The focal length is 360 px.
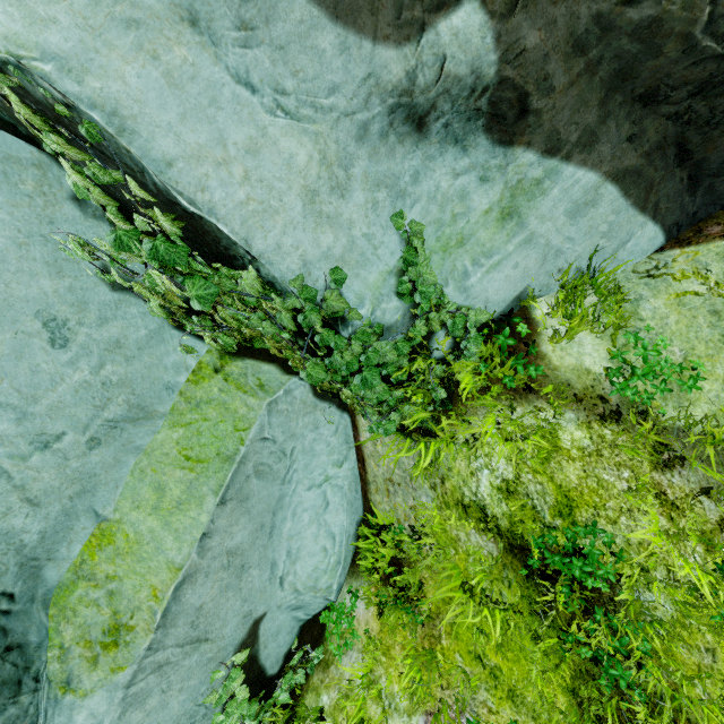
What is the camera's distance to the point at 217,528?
114 inches

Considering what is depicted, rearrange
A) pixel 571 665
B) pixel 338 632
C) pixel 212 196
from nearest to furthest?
pixel 212 196, pixel 571 665, pixel 338 632

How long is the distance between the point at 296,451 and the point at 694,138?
3945mm

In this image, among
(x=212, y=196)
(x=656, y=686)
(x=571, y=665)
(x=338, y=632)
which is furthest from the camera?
(x=338, y=632)

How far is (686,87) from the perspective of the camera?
2.25m

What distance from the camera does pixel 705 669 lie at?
7.98 ft

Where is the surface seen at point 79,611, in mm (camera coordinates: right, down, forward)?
(-1995, 1763, 2559)

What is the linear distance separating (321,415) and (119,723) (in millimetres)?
2549

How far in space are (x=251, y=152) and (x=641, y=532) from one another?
3.49 m

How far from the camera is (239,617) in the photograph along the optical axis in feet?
10.5

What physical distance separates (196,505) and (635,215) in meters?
4.14

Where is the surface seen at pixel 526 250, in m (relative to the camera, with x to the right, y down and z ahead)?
(1.28, -0.87, 2.81)

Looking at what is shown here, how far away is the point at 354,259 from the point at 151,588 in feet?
9.28

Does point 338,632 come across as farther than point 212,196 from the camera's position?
Yes

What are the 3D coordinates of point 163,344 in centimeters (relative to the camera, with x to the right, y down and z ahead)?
(-168, -15, 306)

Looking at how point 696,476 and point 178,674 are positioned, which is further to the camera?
point 178,674

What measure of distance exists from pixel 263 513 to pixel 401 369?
183 cm

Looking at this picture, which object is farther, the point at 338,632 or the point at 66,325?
the point at 338,632

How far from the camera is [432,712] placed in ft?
10.2

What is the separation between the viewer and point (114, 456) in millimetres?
2844

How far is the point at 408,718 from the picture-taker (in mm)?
3131

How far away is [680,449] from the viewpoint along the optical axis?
2.67m

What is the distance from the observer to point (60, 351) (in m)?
2.56
